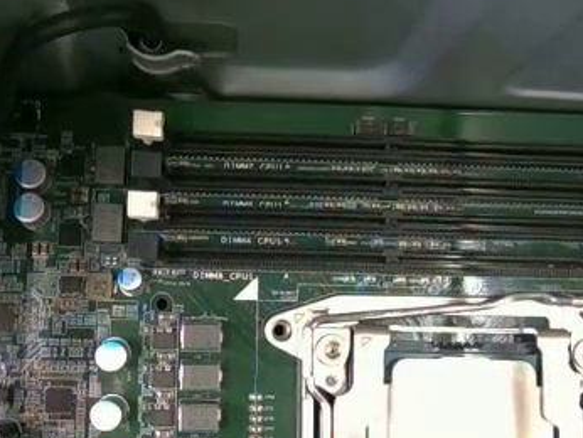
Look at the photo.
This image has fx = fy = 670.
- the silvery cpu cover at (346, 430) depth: 16.9 centimeters
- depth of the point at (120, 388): 17.0 centimeters
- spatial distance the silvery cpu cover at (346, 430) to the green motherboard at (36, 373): 8.2 centimeters
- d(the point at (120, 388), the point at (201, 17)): 9.4 centimeters
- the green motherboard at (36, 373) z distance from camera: 16.8 centimeters
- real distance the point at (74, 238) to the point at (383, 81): 9.2 centimeters
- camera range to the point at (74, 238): 17.4 centimeters
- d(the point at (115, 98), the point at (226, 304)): 6.4 centimeters
